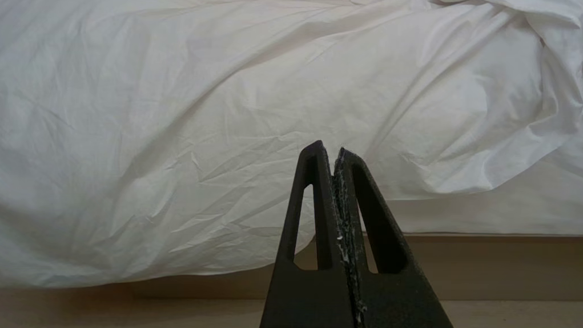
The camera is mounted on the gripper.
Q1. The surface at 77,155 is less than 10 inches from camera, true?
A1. No.

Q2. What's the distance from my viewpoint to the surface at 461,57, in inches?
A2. 18.3

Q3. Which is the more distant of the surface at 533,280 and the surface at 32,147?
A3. surface at 533,280

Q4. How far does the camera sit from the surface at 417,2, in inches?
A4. 21.7

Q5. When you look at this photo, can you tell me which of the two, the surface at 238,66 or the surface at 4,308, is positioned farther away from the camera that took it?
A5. surface at 4,308

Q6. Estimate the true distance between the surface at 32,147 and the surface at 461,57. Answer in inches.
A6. 22.8

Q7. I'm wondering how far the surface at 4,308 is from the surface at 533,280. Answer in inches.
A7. 47.8

